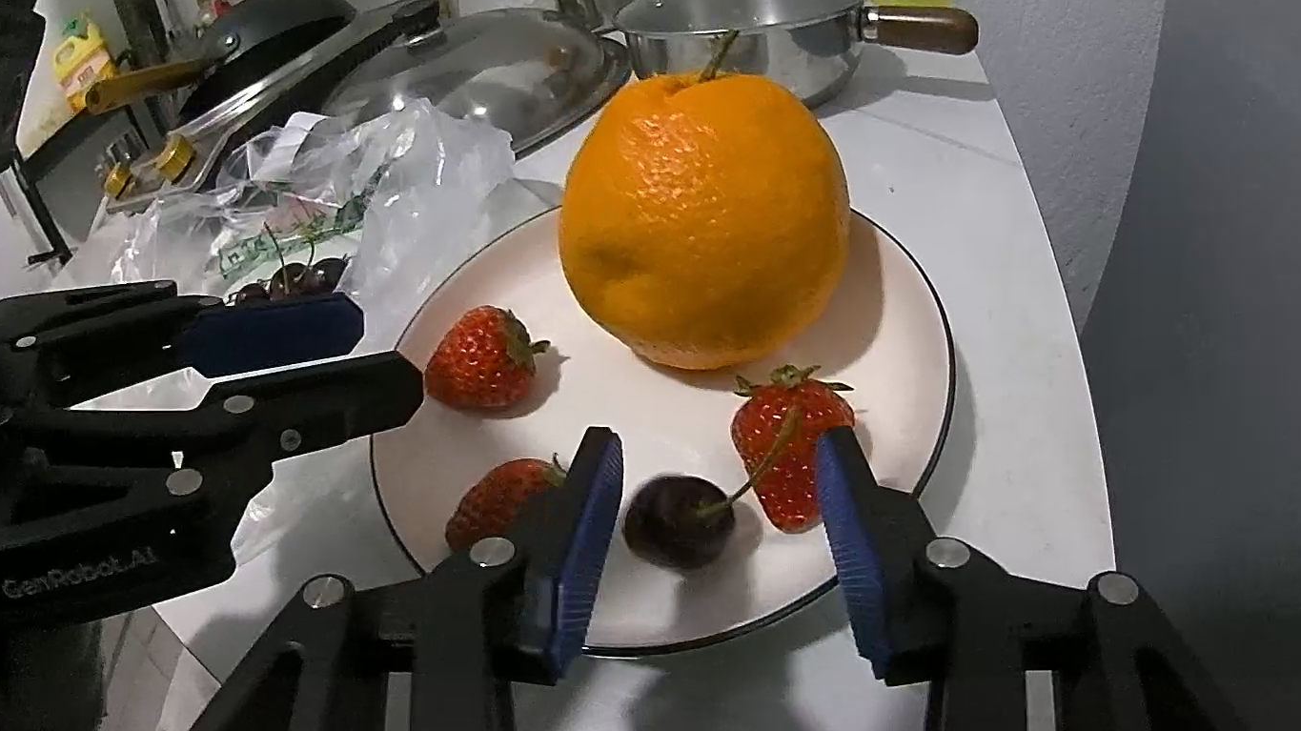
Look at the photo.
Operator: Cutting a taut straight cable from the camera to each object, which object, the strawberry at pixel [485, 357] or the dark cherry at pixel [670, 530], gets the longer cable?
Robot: the strawberry
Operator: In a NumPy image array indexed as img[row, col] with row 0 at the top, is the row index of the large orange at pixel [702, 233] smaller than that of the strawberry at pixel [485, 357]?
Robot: yes
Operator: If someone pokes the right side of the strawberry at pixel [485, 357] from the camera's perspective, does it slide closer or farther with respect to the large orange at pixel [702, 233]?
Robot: farther
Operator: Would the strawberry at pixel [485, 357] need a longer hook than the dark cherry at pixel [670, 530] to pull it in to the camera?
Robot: yes
